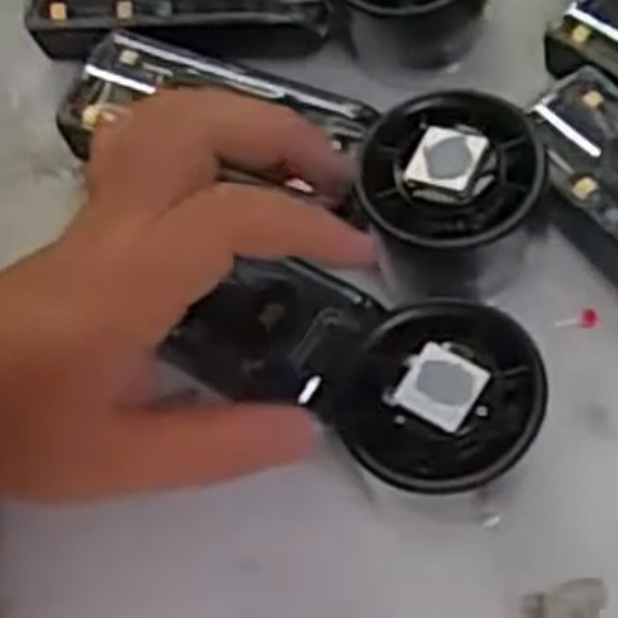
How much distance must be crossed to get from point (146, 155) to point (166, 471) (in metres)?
0.086

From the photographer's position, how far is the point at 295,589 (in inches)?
15.28

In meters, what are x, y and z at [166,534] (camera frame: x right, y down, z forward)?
(-0.043, 0.068, 0.394)

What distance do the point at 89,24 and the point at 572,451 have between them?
8.93 inches

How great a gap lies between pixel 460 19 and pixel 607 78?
0.057 metres

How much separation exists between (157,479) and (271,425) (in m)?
0.035

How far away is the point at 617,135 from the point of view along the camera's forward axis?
0.423 metres

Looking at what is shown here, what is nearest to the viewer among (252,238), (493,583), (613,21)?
(252,238)

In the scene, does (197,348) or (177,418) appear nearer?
(177,418)

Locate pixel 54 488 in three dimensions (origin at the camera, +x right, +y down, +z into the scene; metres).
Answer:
(-0.069, 0.048, 0.352)

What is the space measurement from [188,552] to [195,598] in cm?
1.4

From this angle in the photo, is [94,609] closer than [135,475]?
No

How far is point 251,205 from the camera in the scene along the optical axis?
1.045 ft

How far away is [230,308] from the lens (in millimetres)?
387

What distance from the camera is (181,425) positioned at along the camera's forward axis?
0.343 m

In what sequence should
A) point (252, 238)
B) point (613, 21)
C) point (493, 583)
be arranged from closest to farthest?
point (252, 238) < point (493, 583) < point (613, 21)

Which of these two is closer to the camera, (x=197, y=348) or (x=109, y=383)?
(x=109, y=383)

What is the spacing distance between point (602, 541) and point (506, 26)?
0.212m

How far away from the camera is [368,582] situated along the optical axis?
0.386 m

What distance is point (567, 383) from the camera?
40.7 cm

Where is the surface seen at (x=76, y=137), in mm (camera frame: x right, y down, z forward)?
(-81, -60, 446)

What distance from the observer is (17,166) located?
0.462 meters

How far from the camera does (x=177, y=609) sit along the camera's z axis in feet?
1.286
